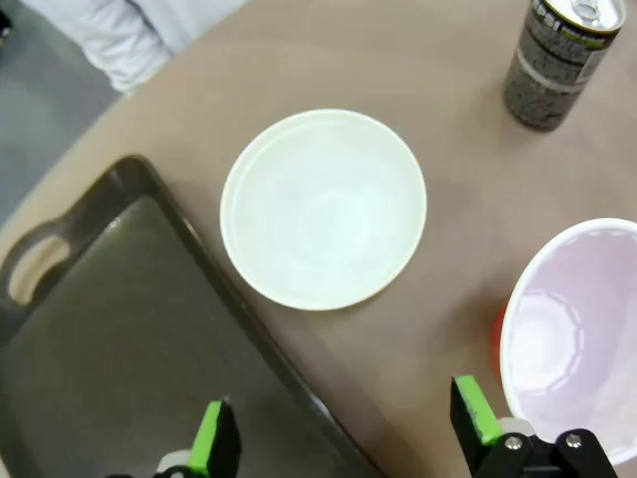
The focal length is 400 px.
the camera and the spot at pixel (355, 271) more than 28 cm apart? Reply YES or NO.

NO

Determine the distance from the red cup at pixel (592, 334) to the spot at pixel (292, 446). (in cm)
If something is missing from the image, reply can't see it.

19.8 cm

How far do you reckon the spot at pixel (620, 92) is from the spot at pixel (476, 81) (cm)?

12.9 cm

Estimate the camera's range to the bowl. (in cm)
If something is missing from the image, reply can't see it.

25.1 cm

